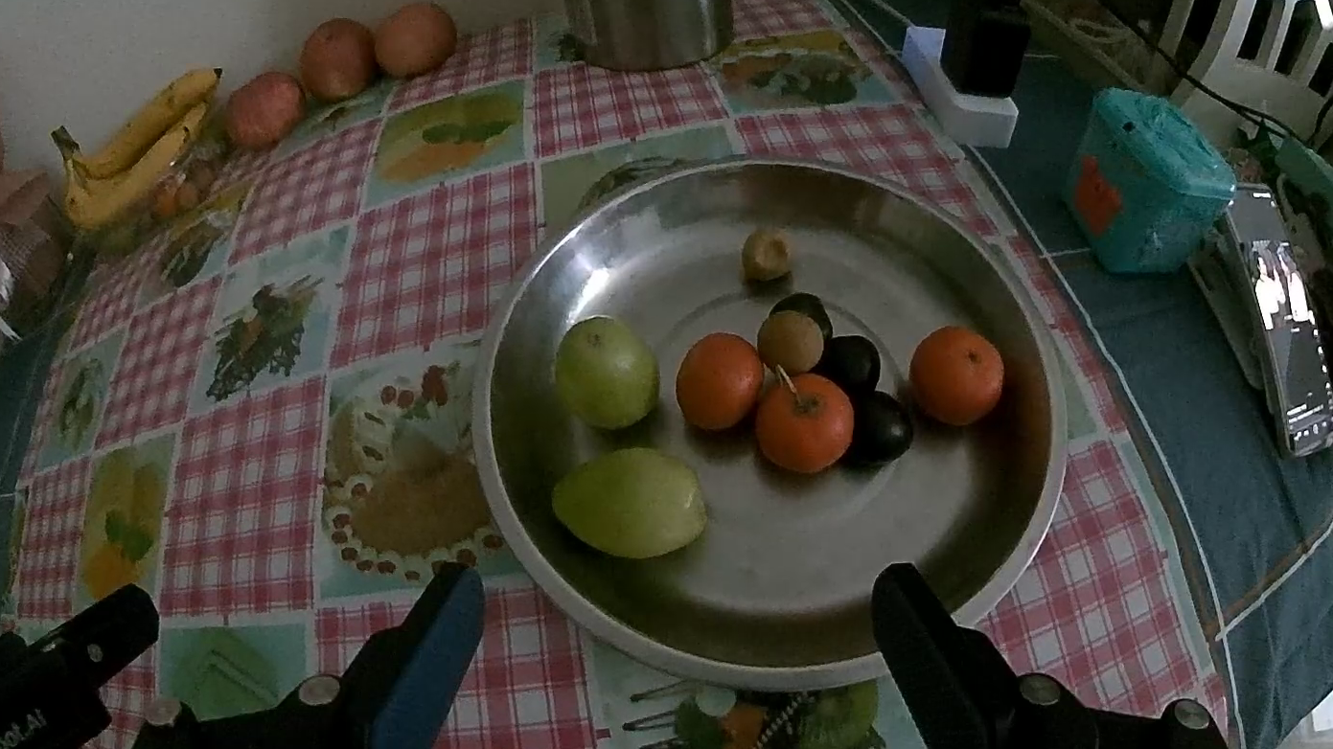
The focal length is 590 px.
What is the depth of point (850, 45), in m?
0.371
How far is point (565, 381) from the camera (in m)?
0.214
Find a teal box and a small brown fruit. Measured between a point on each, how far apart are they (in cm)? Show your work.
Teal box: pixel (1147, 187), depth ≈ 20.6 cm
Small brown fruit: pixel (791, 342), depth ≈ 21.3 cm
Gap in the image plane ≈ 21.2 cm
Depth gap = 21.3 - 20.6 = 0.7 cm
Distance = √(gap in the image plane² + depth gap²) = √(21.2² + 0.7²) = 21.2 cm
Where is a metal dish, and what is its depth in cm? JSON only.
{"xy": [764, 605], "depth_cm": 20.1}
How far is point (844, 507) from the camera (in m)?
0.217
